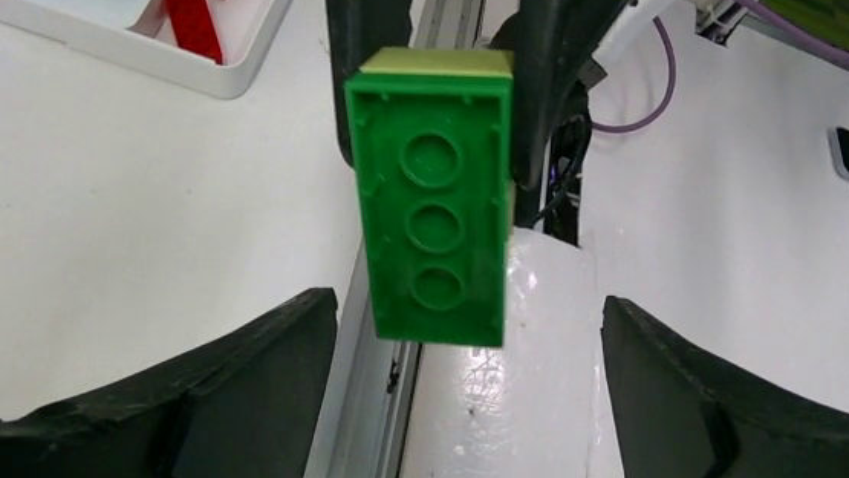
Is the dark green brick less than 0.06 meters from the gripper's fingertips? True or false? True
